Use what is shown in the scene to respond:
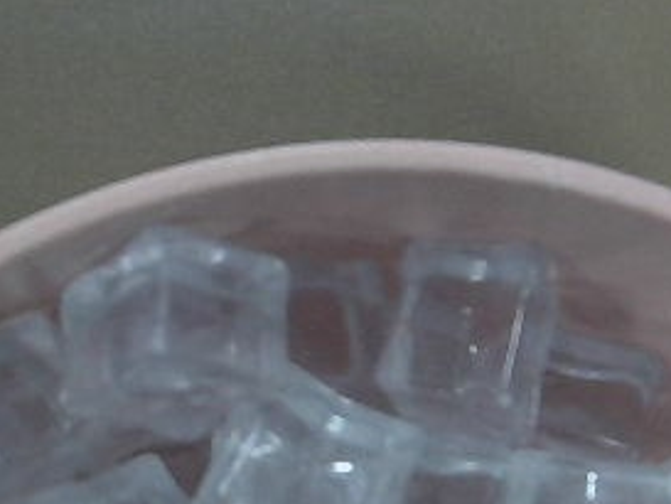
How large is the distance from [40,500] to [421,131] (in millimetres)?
118

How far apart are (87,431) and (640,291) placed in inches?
3.07

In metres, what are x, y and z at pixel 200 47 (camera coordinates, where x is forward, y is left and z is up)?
(0.233, 0.027, 0.041)

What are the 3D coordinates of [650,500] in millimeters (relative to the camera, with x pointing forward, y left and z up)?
(170, -46, -36)

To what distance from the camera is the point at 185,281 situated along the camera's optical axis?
0.14 m

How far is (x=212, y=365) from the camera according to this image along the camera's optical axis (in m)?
0.15

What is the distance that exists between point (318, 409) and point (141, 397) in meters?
0.03

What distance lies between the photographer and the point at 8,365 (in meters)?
0.15

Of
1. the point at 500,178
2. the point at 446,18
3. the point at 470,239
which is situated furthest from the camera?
the point at 446,18

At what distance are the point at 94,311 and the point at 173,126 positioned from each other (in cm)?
9.2

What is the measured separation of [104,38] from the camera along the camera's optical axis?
0.23 m

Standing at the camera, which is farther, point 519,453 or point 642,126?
point 642,126

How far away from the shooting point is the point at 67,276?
5.46 inches

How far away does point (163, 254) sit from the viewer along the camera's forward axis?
142 mm

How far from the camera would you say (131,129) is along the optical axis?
0.23 metres

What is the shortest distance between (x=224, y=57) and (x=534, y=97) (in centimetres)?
6.4

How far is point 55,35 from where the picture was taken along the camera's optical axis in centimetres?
22.8

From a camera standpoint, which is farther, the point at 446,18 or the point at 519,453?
the point at 446,18

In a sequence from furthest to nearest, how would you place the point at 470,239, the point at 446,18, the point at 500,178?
the point at 446,18
the point at 470,239
the point at 500,178

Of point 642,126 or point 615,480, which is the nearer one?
point 615,480

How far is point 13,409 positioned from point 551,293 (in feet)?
0.26

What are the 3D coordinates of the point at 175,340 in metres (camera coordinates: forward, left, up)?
(0.147, 0.021, -0.011)

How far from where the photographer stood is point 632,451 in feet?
0.58
